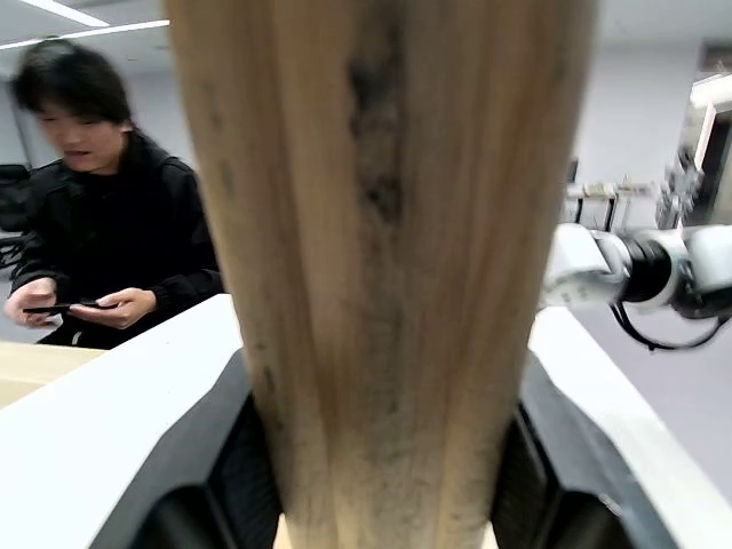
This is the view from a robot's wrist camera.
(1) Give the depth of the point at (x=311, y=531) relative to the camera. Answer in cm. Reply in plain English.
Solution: Close to 7.2 centimetres.
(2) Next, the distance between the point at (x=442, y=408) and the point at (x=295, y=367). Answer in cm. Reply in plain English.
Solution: About 2.5 centimetres.
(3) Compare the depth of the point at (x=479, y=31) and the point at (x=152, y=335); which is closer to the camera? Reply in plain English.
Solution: the point at (x=479, y=31)
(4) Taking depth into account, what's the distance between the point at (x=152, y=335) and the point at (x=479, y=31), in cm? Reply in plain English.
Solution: 56.2 centimetres
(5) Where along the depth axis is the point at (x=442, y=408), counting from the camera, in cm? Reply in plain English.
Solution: 5.7 centimetres from the camera.
